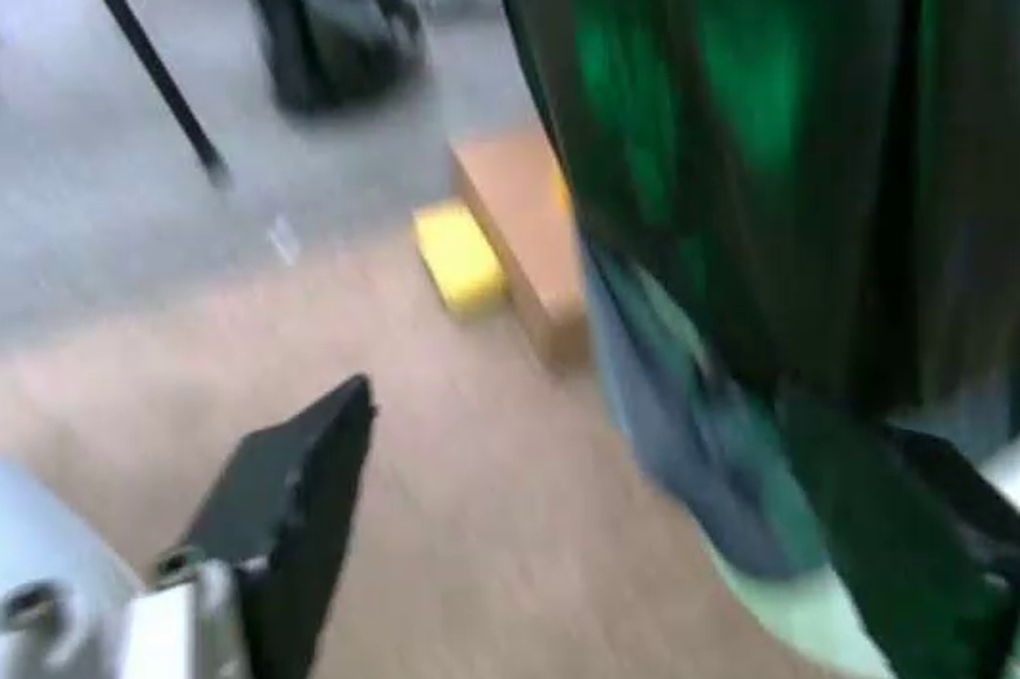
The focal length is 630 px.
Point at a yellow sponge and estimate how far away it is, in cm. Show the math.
Location: (457, 250)
Edge pixels: (429, 271), (487, 242)
Span in the image = √((487 - 429)² + (271 - 242)²) = 65 px
Physical span ≈ 7.0 cm
Depth = focal length · physical span / span in the image = 630 · 7.0 / 65 = 67.8 cm
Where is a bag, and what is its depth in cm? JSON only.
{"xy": [342, 29], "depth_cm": 86.7}
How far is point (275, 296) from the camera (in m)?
0.685
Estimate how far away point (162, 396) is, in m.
0.621
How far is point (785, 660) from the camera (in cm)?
46.9
